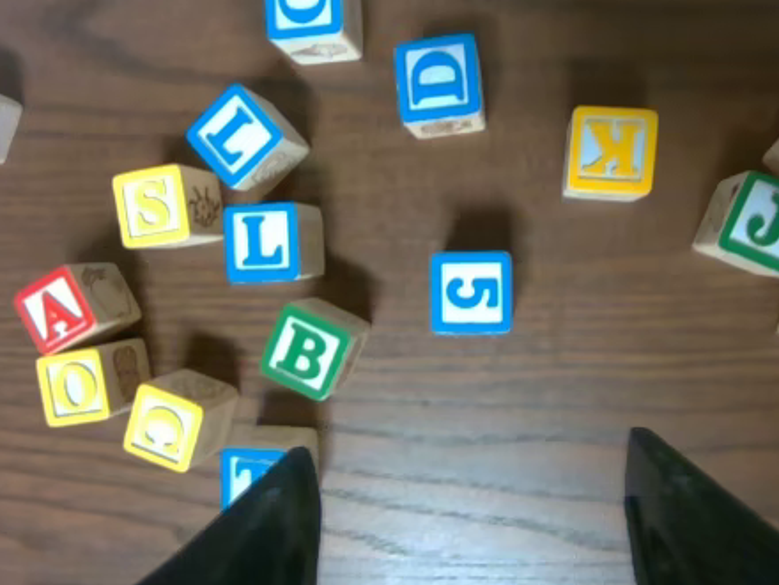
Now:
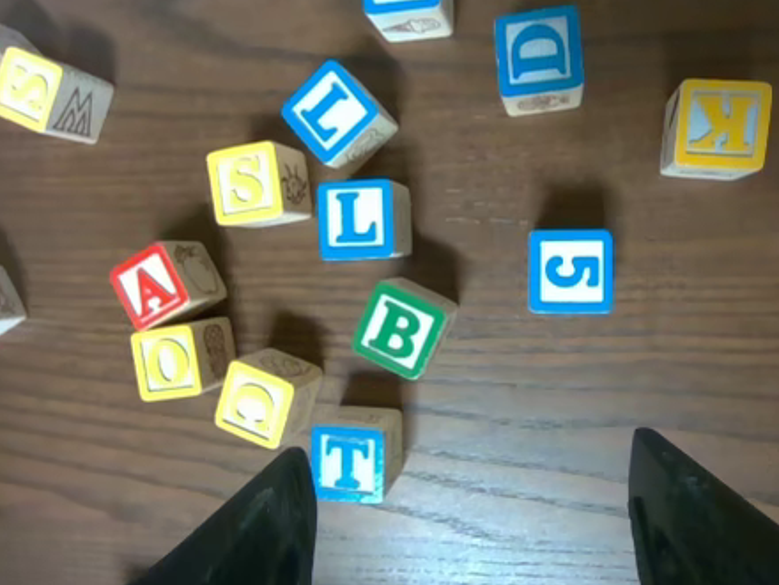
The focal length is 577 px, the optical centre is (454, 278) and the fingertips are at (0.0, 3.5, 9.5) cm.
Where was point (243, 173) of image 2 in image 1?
[149, 196]
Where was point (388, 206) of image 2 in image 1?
[293, 230]
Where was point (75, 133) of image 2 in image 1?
out of view
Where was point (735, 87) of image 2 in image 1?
[624, 115]
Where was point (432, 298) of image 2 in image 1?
[342, 319]
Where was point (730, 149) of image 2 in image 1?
[620, 174]
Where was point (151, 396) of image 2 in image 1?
[58, 421]
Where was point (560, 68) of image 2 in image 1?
[458, 94]
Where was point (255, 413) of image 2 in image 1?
[165, 437]
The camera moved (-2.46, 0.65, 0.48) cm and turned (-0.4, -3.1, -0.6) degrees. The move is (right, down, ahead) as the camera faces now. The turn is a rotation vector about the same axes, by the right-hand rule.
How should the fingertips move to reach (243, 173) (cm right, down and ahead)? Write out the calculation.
Match in image 1: (149, 196)
Lens distortion: small
Corrected for the turn = (149, 196) rotated by (0.4, 3.1, 0.6) degrees = (188, 191)
Shift in x = 188 - 243 = -55 px
Pixels from centre = 188 - 454 = -266 px
Depth = (focal length * move right - pixels from centre * move ahead) / shift = (577 * (-2.46) - (-266) * 0.48) / (-55) = (-1419.42 - (-127.68)) / (-55) = -1291.74 / (-55) = 23.5 cm
Right of the camera = (x - centre x) * depth / focal length = (243 - 454) * 23.5 / 577 = -8.6 cm
Down from the camera = (y - centre y) * depth / focal length = (173 - 278) * 23.5 / 577 = -4.3 cm
From the fingertips = (right, down, depth) - fingertips = (-8.6, -4.3, 23.5) - (0.0, 3.5, 9.5) = (-8.6, -7.8, 14.0) cm
Would closing now pinch that exact spot? no
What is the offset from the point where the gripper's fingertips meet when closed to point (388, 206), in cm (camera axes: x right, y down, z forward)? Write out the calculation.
Match in image 1: (293, 230)
Lens distortion: small
Corrected for the turn = (293, 230) rotated by (0.4, 3.1, 0.6) degrees = (327, 225)
Shift in x = 327 - 388 = -61 px
Pixels from centre = 327 - 454 = -127 px
Depth = (focal length * move right - pixels from centre * move ahead) / shift = (577 * (-2.46) - (-127) * 0.48) / (-61) = (-1419.42 - (-60.96)) / (-61) = -1358.46 / (-61) = 22.3 cm
Right of the camera = (x - centre x) * depth / focal length = (388 - 454) * 22.3 / 577 = -2.6 cm
Down from the camera = (y - centre y) * depth / focal length = (206 - 278) * 22.3 / 577 = -2.8 cm
From the fingertips = (right, down, depth) - fingertips = (-2.6, -2.8, 22.3) - (0.0, 3.5, 9.5) = (-2.6, -6.3, 12.8) cm
Would closing now pinch that exact spot? no
